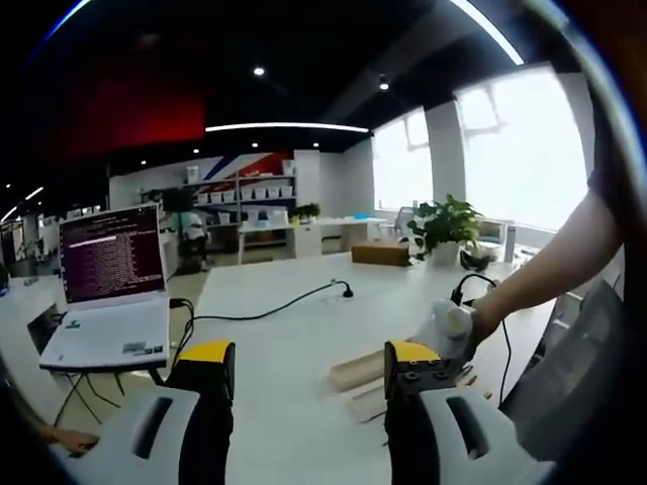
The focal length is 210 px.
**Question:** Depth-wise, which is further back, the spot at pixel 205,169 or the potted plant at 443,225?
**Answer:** the spot at pixel 205,169

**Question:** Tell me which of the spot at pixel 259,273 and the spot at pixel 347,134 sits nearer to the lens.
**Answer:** the spot at pixel 259,273

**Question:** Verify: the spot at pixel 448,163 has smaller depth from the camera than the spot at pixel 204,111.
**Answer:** yes

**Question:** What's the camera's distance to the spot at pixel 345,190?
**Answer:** approx. 6.20 m

